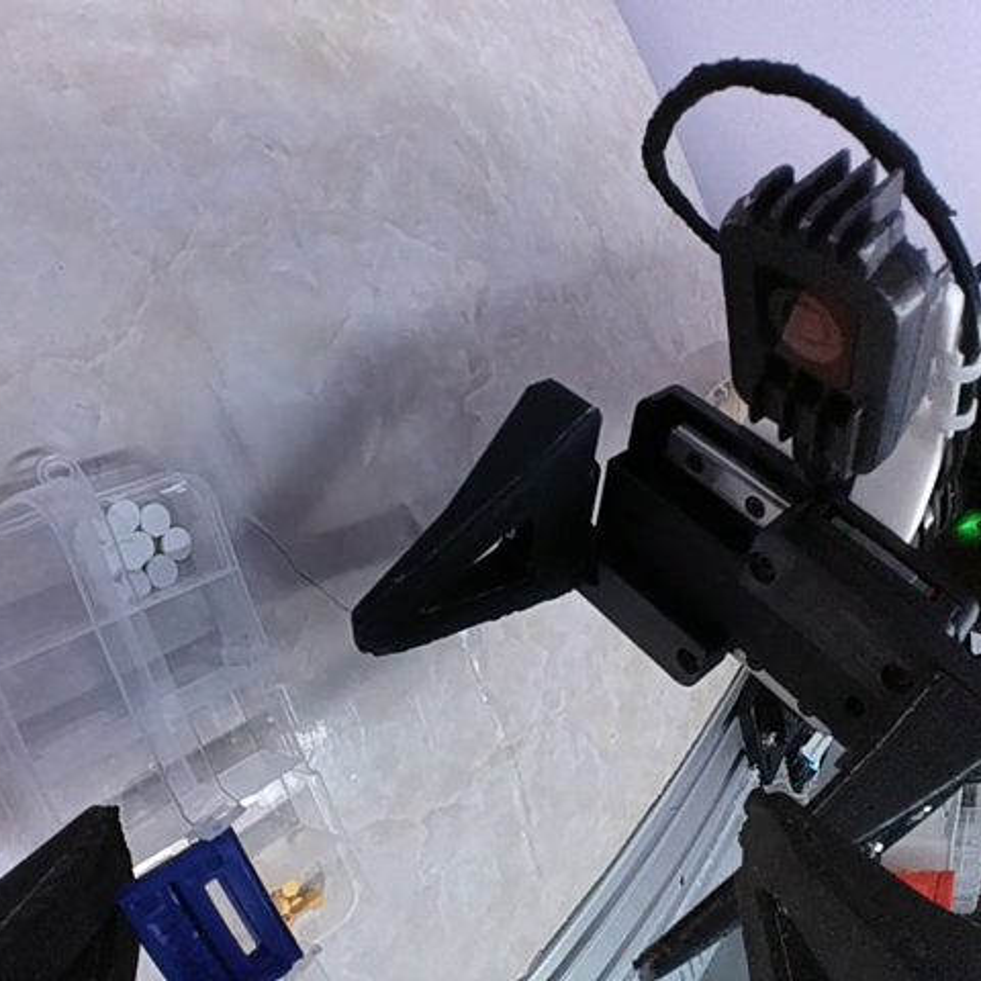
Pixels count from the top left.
- Robot, how far are your fingertips from the blue latch?
- 1.5 inches
